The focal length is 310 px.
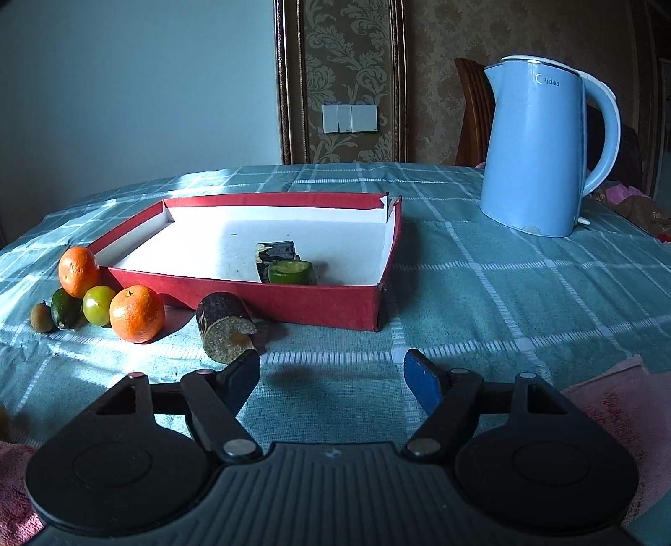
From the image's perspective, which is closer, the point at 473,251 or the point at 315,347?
the point at 315,347

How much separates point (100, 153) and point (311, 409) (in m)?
1.09

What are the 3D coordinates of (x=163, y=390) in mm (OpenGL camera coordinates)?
(-51, -33, -81)

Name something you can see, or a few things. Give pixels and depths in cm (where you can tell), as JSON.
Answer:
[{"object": "round fruit", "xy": [99, 305], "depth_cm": 19.6}, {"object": "kettle", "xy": [533, 147], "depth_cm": 30.2}, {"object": "wallpaper", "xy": [352, 55], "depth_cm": 77.2}, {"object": "cloth", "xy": [621, 403]}, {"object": "tablecloth", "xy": [503, 294], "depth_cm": 23.2}, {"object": "box", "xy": [294, 303], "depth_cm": 19.7}]

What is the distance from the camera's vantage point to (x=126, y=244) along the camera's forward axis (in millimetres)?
326

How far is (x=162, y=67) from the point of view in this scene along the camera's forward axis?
0.70m

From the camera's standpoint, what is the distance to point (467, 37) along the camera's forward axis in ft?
2.75

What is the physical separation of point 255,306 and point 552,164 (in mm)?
371

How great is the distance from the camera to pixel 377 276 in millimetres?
260

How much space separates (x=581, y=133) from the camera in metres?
0.27

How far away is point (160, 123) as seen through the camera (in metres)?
0.79

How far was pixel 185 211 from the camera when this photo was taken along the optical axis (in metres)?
0.39

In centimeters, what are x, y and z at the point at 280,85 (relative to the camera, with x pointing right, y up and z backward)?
(-14.8, 55.4, -76.4)

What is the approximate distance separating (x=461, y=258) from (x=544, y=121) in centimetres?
21.6

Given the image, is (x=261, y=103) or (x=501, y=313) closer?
(x=501, y=313)

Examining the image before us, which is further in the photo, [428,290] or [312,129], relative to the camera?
[312,129]

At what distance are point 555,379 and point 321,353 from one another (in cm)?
15.0

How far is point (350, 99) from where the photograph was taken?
33.19 inches
